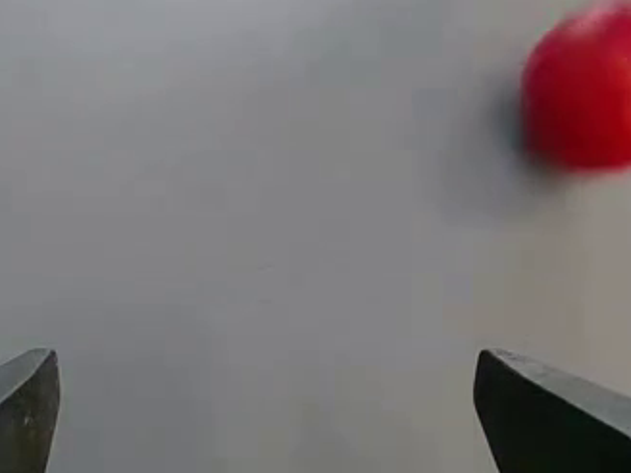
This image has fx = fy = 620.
Q: how far is the glossy red tomato in front of gripper along the direction its pointing
Reply in plain English.
A: Roughly 15.5 cm.
Q: What's the image-vertical offset of the glossy red tomato from the gripper's line in the wrist camera? Reply in plain English.
A: Go 4.8 cm up.
Q: left or right of the gripper, the glossy red tomato? Reply in plain English.
A: I'm going with right.
